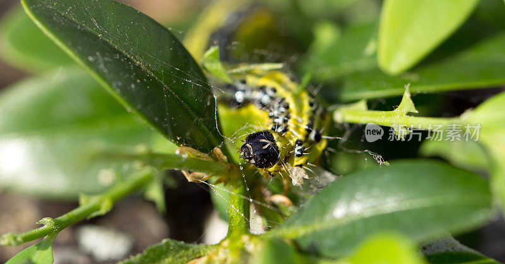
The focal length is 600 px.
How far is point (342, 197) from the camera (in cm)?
4.5
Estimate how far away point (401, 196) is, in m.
0.042
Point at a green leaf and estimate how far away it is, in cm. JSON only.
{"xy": [389, 206], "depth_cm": 4.3}
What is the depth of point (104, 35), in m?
0.050
